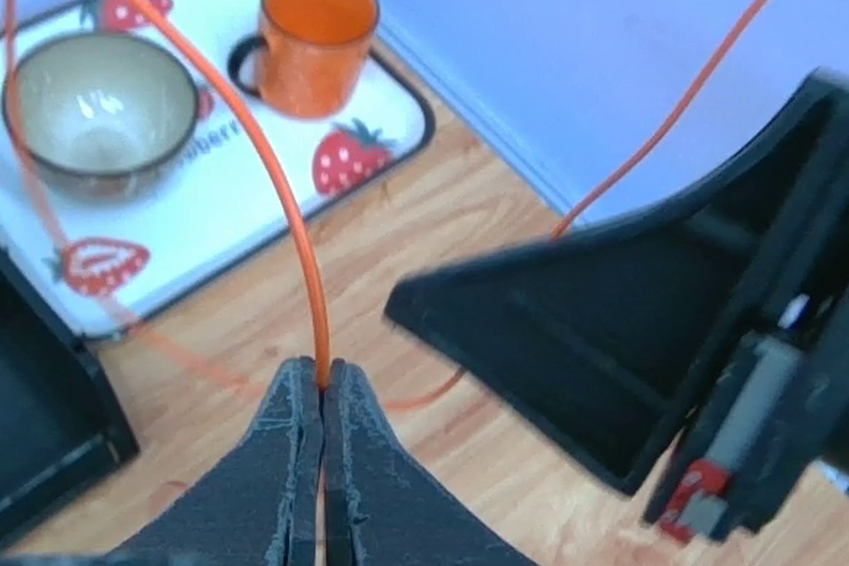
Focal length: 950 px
### quick one: does the strawberry-print tray at pixel column 157, row 242 move right or left to get to the orange mug?
Right.

### Could you work out how the bowl at pixel column 104, row 122 must move to reach the strawberry-print tray at pixel column 157, row 242, in terms of the camera's left/right, up/down and forward/back? Give it in cm.
4.2 cm right, 8.7 cm down, 2.2 cm back.

### For grasp planning: is the width of the bowl at pixel column 104, row 122 more than 7 cm? True or false?
True.

### Please state whether the strawberry-print tray at pixel column 157, row 242 is down or up from the orange mug in the image frame.
Down.

